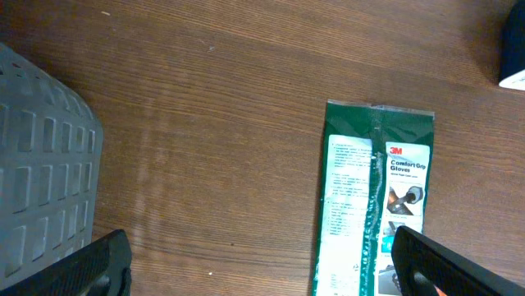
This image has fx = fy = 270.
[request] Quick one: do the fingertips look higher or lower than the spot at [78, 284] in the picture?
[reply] higher
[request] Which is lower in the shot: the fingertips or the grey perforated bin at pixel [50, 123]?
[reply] the fingertips
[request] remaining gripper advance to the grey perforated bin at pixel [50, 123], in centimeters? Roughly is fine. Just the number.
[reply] 12
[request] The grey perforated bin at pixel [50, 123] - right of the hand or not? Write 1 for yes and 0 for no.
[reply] 0
